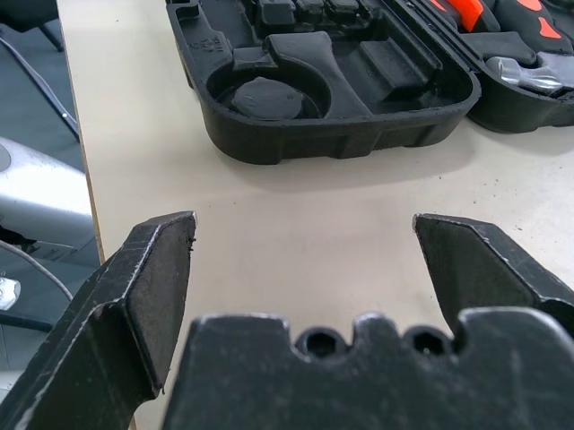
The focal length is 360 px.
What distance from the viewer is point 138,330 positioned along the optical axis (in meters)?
0.06

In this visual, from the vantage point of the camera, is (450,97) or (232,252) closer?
(232,252)

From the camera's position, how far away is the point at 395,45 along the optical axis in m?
0.21

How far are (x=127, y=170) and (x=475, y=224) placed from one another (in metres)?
0.14

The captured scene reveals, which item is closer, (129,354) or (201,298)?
(129,354)

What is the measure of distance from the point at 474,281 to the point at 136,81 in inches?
7.47

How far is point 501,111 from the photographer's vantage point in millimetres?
190

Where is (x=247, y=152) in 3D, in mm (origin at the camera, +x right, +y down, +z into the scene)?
(-16, -25, 152)

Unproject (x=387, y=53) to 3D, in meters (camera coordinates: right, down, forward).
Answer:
(0.060, -0.092, 0.208)

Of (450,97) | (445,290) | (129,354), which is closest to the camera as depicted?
(129,354)

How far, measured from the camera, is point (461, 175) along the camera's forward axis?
177 mm

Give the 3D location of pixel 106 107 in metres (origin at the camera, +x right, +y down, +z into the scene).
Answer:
(-0.090, -0.052, 0.178)

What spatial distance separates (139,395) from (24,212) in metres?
0.34

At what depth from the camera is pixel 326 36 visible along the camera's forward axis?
0.20 metres

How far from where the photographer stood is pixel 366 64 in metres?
0.21

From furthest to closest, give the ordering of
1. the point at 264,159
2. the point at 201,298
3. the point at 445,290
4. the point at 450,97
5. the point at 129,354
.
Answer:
1. the point at 450,97
2. the point at 264,159
3. the point at 201,298
4. the point at 445,290
5. the point at 129,354

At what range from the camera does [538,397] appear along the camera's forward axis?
0.04 m

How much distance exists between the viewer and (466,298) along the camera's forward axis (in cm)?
8.2

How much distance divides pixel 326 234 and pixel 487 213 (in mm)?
79

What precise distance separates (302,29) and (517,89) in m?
0.13

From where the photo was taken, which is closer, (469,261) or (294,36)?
(469,261)

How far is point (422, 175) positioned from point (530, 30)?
0.14 m

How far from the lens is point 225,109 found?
141 millimetres
